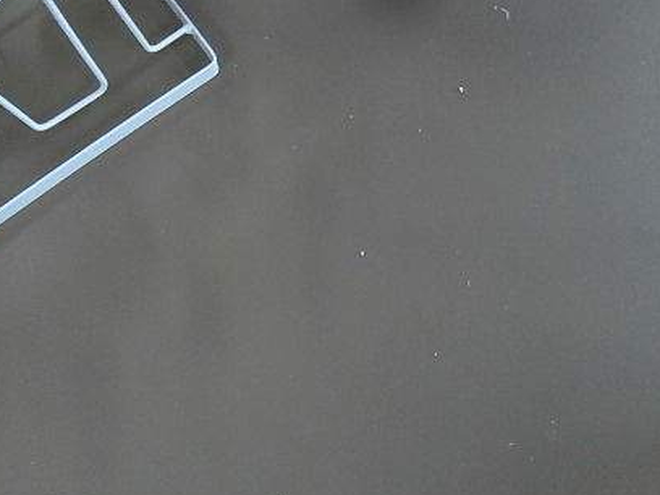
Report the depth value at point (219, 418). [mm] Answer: Roughly 390 mm
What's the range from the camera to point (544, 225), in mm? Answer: Roughly 421 mm
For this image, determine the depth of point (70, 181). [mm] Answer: Roughly 412 mm
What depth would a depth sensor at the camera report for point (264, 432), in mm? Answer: Roughly 390 mm
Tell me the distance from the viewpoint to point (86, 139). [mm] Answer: Roughly 417 mm
